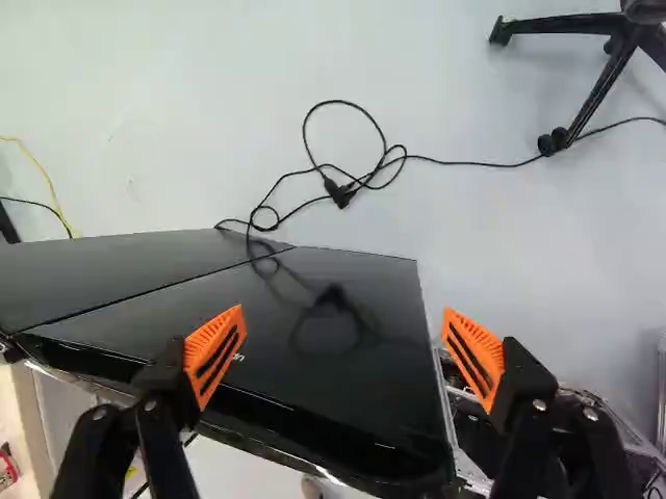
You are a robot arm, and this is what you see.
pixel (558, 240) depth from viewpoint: 0.81 m
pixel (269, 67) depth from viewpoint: 0.95 m
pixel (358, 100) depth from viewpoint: 0.90 m
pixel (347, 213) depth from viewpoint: 0.97 m
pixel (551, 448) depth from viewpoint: 0.09 m
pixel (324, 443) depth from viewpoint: 0.19 m
